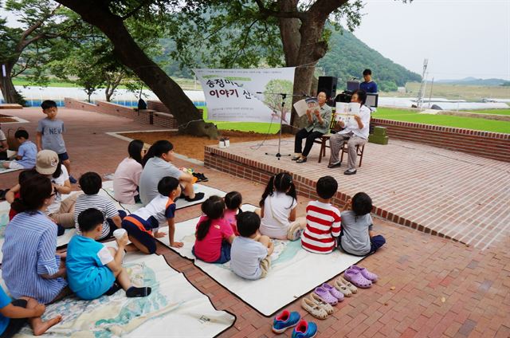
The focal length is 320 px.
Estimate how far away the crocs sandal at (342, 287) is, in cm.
292.6
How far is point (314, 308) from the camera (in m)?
2.635
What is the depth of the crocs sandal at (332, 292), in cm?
282.9
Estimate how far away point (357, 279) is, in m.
3.035
